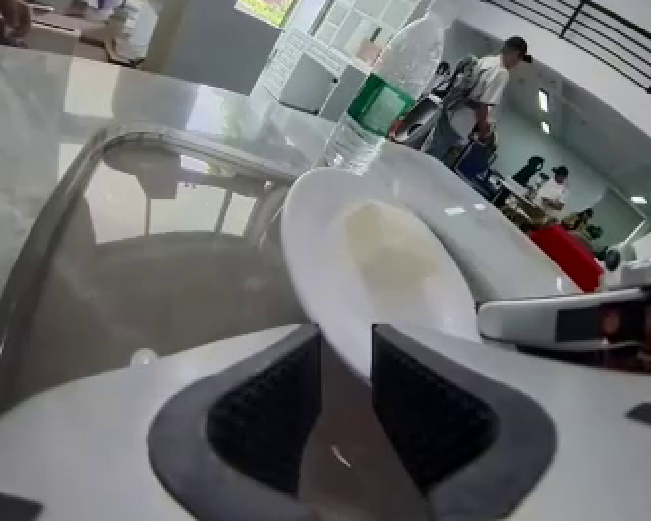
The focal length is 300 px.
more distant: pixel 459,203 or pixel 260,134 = pixel 459,203
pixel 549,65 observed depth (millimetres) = 2849
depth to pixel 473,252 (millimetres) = 387
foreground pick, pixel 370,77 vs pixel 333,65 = pixel 370,77
